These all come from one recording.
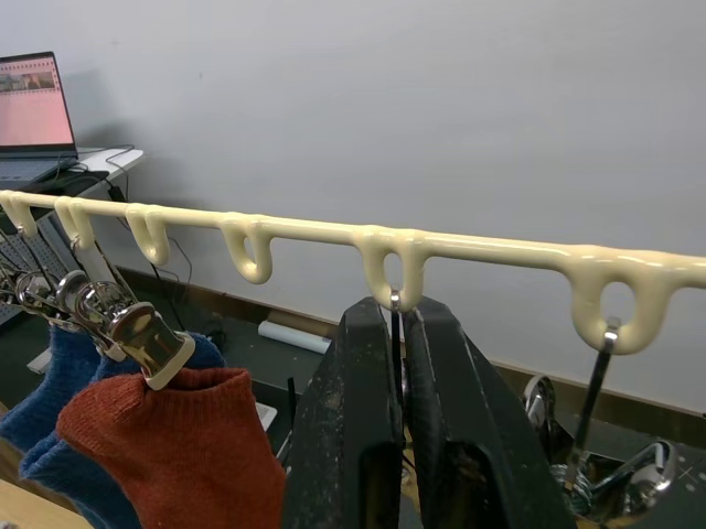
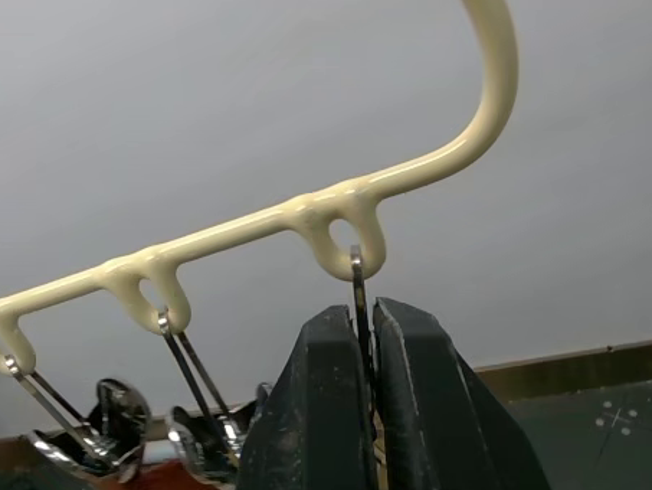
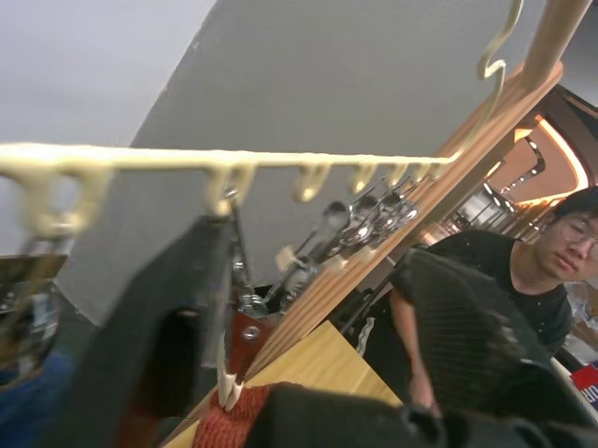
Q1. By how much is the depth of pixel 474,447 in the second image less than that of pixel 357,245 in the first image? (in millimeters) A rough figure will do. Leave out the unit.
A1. 25

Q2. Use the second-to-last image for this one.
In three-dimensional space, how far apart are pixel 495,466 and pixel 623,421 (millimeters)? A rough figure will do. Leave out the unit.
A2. 1089

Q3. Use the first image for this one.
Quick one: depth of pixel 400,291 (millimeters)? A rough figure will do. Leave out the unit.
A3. 90

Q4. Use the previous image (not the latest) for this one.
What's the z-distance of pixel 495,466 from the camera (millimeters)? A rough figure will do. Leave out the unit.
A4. 64

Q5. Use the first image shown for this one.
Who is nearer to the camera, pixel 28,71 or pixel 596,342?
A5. pixel 596,342

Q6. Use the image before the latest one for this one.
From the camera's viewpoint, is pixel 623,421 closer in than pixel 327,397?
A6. no

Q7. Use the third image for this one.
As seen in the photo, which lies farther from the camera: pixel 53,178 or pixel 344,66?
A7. pixel 344,66

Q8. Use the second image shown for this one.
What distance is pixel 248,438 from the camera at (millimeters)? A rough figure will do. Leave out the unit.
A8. 71

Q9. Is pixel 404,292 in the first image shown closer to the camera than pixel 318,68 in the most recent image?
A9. yes

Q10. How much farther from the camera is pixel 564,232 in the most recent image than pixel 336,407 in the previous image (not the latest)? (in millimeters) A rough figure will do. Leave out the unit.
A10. 734

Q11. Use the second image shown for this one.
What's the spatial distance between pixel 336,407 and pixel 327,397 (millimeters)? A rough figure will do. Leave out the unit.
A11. 2

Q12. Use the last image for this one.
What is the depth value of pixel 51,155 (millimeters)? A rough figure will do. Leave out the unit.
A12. 81

